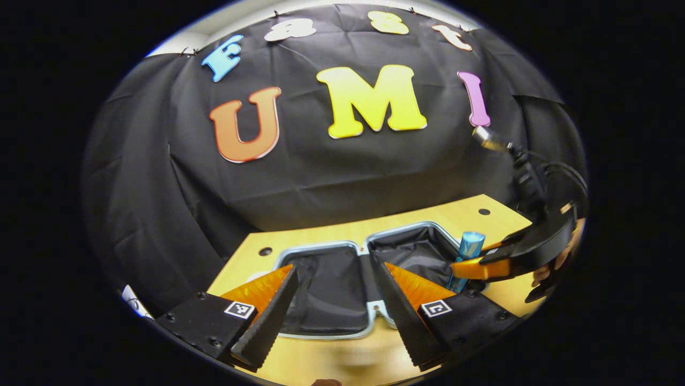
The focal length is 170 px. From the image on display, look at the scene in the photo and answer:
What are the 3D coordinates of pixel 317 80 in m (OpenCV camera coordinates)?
(-0.081, -0.430, 0.439)

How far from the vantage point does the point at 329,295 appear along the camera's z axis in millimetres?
277

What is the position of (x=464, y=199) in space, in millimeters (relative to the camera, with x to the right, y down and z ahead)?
(546, 20, 609)

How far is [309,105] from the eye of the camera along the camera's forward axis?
47.3 cm

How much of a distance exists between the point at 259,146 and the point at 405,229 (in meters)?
0.546

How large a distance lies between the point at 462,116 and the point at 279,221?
84.8cm

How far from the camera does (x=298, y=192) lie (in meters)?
0.568

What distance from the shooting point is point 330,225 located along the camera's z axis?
61.0 centimetres

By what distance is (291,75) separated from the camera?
430 mm

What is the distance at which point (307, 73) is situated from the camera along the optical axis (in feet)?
1.402

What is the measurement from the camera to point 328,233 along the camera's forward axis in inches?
22.29

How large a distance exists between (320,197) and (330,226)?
130 mm

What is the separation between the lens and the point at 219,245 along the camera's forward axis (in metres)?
0.615

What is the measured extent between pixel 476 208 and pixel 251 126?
92.3 centimetres

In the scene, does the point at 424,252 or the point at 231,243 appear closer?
the point at 424,252

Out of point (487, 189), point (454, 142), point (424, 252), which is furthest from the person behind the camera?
point (487, 189)

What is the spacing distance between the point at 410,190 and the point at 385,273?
1.684 feet

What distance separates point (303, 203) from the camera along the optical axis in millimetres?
582

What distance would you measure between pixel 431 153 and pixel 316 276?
56.3cm

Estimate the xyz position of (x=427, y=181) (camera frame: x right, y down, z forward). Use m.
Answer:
(0.317, -0.057, 0.570)

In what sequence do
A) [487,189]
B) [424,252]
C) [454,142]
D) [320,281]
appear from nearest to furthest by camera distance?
1. [320,281]
2. [424,252]
3. [454,142]
4. [487,189]

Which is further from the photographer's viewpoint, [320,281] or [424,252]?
[424,252]
